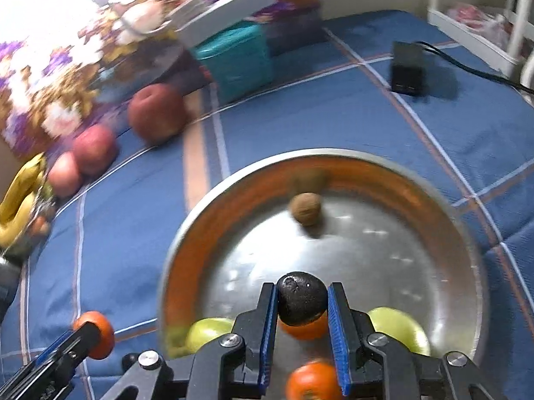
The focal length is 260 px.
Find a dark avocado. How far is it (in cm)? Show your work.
Position in the image: (301, 291)
Edge pixels: (300, 271), (304, 324)
Size in the image = √((304 − 300)² + (324 − 271)²) = 53 px
Actual size ≈ 2.5 cm
Distance = focal length × actual size ÷ size in the image = 260 × 2.5 ÷ 53 = 12.3 cm
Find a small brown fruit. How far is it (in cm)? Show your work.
Position in the image: (306, 205)
Edge pixels: (305, 193), (305, 226)
Size in the image = 226 − 193 = 33 px
Actual size ≈ 2.5 cm
Distance = focal length × actual size ÷ size in the image = 260 × 2.5 ÷ 33 = 19.7 cm
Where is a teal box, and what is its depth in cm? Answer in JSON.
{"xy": [234, 56], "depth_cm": 25.0}
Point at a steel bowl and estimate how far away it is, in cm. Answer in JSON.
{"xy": [387, 236], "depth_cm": 19.6}
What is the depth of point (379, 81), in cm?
27.2
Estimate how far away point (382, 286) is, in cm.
18.3
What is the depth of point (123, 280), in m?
0.226
